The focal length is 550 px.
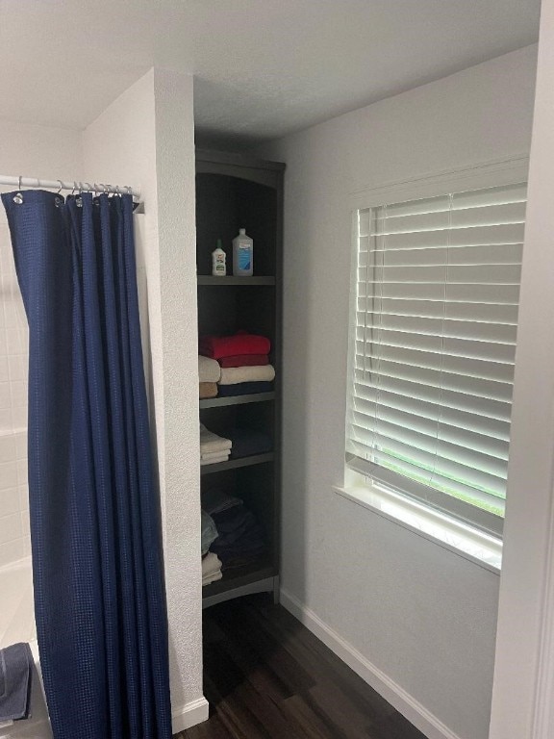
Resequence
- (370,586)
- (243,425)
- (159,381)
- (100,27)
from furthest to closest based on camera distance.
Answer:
(243,425) → (370,586) → (159,381) → (100,27)

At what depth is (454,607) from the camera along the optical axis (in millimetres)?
1886

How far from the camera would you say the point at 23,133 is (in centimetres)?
227

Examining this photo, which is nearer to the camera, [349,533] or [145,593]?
[145,593]

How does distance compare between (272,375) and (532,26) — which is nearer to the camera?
(532,26)

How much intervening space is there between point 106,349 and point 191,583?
35.6 inches

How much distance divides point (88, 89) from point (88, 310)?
0.78 meters

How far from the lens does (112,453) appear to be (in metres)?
1.82

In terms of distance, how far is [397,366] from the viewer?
2100 millimetres

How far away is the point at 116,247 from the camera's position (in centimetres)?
179

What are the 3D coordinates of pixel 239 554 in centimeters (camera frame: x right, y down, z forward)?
(-18, 90, 267)

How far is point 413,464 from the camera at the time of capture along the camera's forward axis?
208 cm

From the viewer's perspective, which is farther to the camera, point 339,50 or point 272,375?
point 272,375

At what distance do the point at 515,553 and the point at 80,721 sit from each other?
1.76 m

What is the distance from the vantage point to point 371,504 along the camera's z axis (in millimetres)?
2203

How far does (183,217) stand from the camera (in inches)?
71.2

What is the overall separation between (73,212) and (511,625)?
1.61 meters

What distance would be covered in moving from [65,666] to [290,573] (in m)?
1.26

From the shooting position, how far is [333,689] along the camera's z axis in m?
2.24

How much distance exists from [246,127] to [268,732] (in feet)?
7.89

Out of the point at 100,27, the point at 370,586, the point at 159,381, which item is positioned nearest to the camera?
the point at 100,27

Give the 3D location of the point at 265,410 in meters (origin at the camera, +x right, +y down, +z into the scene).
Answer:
(-0.05, 0.20, 2.68)

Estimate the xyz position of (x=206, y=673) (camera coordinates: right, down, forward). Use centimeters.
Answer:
(-30, 128, 234)
